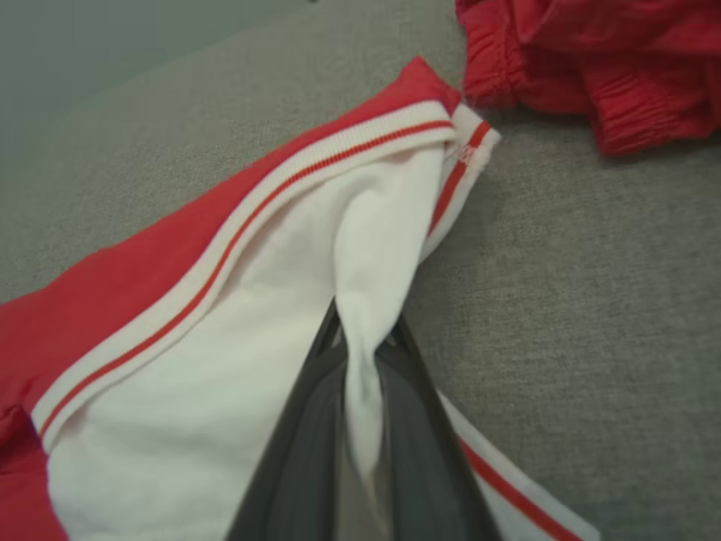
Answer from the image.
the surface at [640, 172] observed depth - 12.1 cm
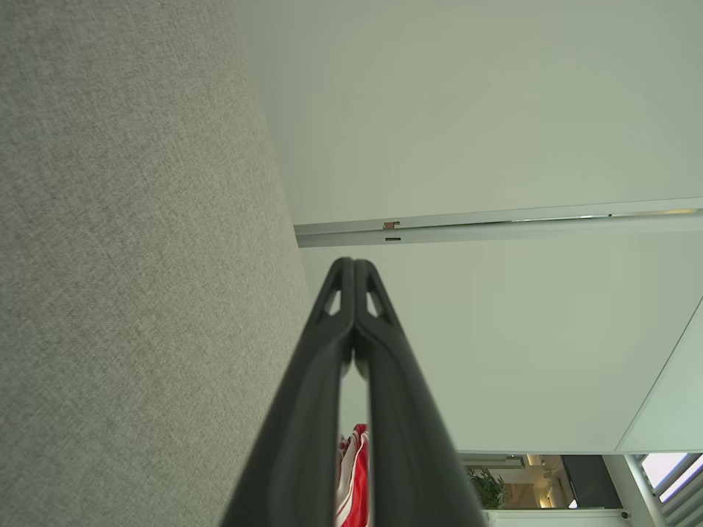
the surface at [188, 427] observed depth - 20.2 cm
